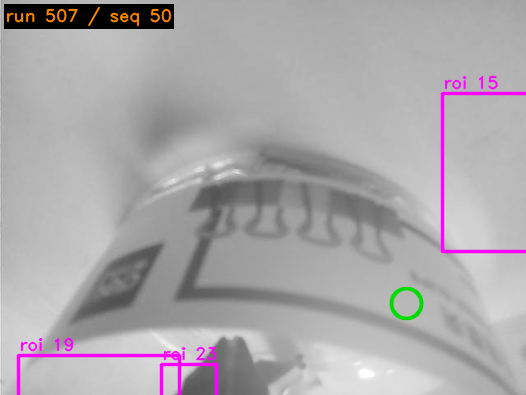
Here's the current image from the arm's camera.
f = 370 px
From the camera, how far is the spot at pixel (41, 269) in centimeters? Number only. 11.6
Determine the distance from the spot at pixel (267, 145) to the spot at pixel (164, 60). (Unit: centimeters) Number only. 2.6
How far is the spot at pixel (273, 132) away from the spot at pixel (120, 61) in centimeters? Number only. 3.3
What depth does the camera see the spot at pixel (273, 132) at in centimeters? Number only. 7.8
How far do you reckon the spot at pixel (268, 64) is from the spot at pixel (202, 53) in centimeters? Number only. 1.3
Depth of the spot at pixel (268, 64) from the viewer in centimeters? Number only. 7.0
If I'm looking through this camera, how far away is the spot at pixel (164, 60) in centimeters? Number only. 7.2
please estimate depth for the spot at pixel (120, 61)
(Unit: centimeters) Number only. 7.3
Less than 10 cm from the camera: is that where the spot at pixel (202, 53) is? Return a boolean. true
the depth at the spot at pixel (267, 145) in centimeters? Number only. 8.0
